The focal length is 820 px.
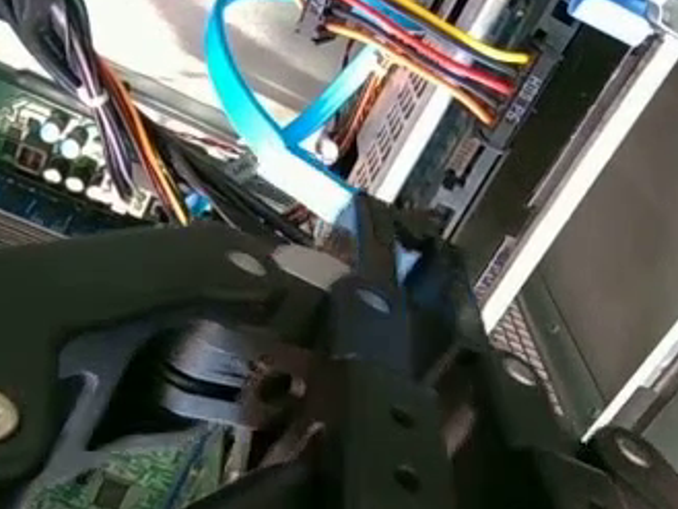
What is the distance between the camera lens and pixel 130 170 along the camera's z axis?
288mm

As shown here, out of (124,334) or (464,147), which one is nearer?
(124,334)

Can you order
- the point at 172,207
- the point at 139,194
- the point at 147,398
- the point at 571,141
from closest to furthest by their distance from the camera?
1. the point at 147,398
2. the point at 571,141
3. the point at 172,207
4. the point at 139,194

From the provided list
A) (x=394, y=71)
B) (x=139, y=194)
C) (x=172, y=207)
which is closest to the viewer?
(x=394, y=71)

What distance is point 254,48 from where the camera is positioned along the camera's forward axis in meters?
0.334

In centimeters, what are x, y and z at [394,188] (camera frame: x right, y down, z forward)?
(1.4, -1.6, 20.5)

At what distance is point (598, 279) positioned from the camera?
29.0 cm

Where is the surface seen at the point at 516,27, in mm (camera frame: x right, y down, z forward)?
(41, -52, 193)

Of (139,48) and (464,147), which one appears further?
(139,48)

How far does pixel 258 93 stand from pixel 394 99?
11.3 centimetres

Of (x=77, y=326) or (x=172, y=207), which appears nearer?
(x=77, y=326)

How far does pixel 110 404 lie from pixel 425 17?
114 millimetres

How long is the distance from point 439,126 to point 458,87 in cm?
2.3

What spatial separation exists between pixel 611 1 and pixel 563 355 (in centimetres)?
15.0

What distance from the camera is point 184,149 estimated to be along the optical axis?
288 millimetres

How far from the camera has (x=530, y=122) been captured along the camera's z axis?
7.60 inches

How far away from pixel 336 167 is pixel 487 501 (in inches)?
7.18

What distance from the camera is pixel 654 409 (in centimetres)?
20.6

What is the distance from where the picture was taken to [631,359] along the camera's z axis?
255 mm

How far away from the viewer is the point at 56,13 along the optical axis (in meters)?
0.251

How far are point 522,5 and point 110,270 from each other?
5.47 inches

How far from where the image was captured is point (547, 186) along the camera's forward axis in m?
0.199

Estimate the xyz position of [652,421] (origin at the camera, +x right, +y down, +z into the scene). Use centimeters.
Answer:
(8.0, 4.3, 20.6)
